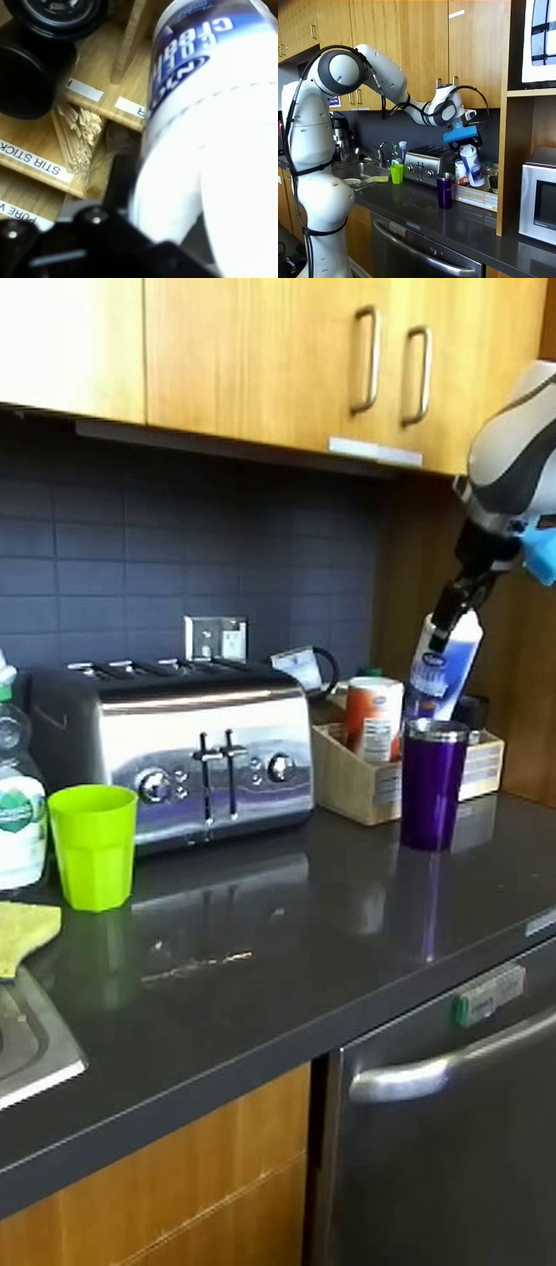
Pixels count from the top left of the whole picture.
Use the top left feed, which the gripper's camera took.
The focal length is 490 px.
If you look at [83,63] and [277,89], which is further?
[83,63]

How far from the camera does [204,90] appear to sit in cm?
15.1

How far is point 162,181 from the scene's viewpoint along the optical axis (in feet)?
0.466

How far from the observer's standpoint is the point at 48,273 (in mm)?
113

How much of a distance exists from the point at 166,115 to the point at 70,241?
0.179 feet

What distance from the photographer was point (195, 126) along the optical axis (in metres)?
0.140

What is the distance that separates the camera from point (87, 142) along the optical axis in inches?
15.24

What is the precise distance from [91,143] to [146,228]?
24.3 centimetres

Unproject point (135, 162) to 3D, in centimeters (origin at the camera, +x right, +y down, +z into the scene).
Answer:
(-0.1, 0.7, 15.1)

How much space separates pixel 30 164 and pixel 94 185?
54 millimetres

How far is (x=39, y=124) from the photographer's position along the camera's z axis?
43.9 centimetres

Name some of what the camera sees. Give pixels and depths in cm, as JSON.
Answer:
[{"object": "blue container", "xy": [219, 44], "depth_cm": 18.1}]

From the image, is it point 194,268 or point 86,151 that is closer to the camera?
point 194,268

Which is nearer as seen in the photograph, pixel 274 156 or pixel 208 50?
pixel 274 156

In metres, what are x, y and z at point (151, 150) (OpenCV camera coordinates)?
(0.004, 0.003, 0.142)

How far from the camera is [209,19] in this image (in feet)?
0.696

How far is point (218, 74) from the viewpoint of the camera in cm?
15.6

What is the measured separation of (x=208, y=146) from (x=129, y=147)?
0.270 m
